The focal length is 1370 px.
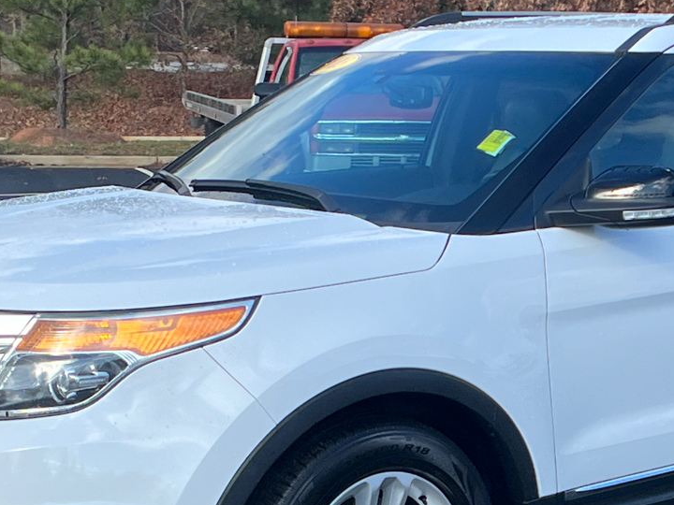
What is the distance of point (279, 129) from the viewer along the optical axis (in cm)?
471

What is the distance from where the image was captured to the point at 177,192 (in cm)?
448

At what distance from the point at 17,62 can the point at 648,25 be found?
25689 mm

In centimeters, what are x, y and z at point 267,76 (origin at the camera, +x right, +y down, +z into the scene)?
(-84, -216, 1730)

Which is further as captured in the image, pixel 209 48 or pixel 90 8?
pixel 209 48

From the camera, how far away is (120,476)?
3.08m

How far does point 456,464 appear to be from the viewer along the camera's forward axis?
140 inches

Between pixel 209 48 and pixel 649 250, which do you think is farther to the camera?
pixel 209 48

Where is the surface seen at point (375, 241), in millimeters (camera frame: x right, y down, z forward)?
(100, -27, 3521)

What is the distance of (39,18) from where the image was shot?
28515 millimetres

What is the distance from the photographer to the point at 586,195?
3.74m

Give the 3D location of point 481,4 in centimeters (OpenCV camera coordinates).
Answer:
(218, -372, 2080)

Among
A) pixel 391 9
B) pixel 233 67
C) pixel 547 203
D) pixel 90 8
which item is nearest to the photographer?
pixel 547 203

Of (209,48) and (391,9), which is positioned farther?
(209,48)

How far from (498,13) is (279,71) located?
1066 centimetres

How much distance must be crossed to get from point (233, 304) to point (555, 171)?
107cm

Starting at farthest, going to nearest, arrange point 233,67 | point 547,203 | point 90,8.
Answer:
point 233,67 > point 90,8 > point 547,203

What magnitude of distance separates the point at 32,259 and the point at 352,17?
74.8ft

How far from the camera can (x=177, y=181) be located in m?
4.54

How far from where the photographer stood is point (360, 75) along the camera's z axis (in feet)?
15.7

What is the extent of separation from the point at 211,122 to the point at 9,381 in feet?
60.2

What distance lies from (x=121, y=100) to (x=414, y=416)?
1224 inches

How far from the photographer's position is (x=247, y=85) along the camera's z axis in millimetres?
34572
